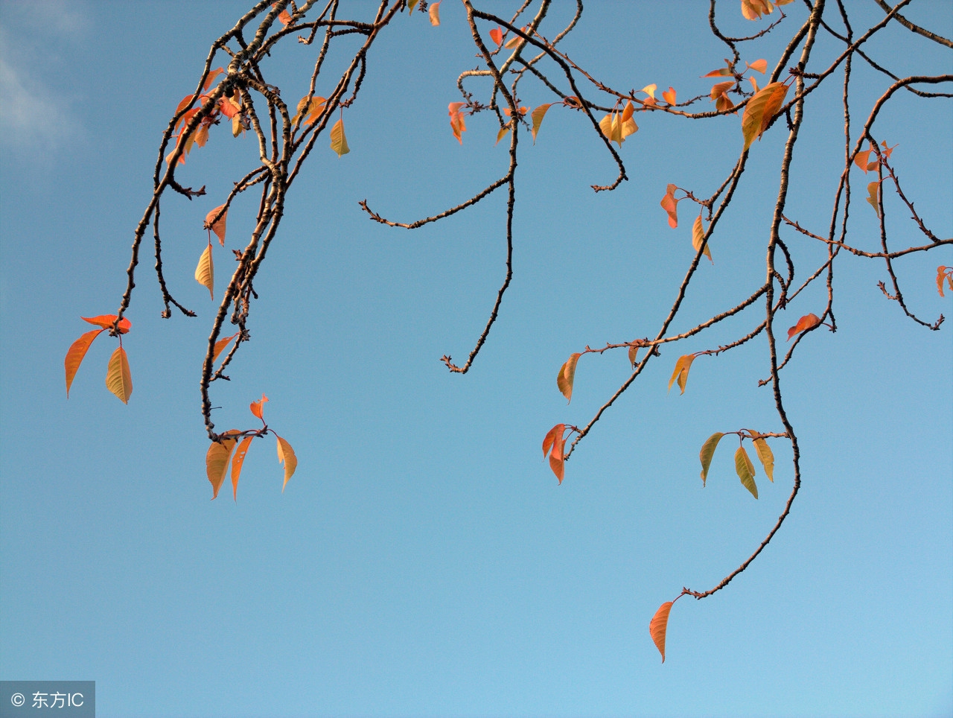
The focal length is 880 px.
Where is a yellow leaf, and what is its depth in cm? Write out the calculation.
Pixel: (218, 460)
Endpoints: (211, 497), (227, 431)
Size in the image = √((227 − 211)² + (497 − 431)²) = 68 px
Actual size ≈ 8.4 cm
Distance from the camera = focal length × actual size / size in the image = 880 × 8.4 / 68 = 108.7 cm
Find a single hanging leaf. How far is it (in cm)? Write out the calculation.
Pixel: (77, 352)
Endpoints: (70, 385), (89, 332)
Size in the image = √((89 − 70)² + (385 − 332)²) = 56 px
Actual size ≈ 6.7 cm
Distance from the camera = focal length × actual size / size in the image = 880 × 6.7 / 56 = 105.3 cm
